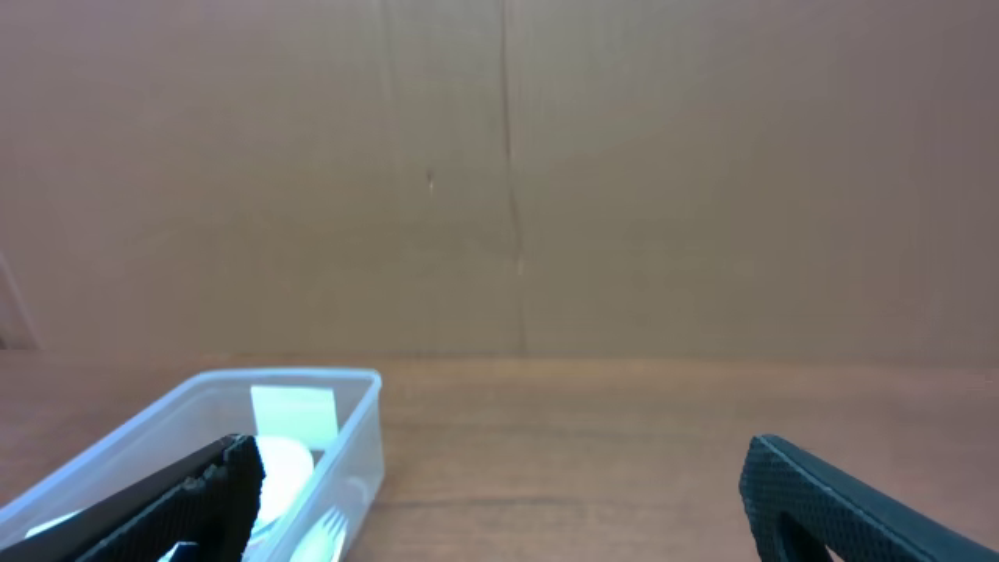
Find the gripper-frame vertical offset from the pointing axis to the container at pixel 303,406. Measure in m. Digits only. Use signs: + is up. -0.223
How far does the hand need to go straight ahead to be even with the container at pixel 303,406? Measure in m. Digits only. 0.294
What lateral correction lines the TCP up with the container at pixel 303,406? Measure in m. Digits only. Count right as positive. -0.175
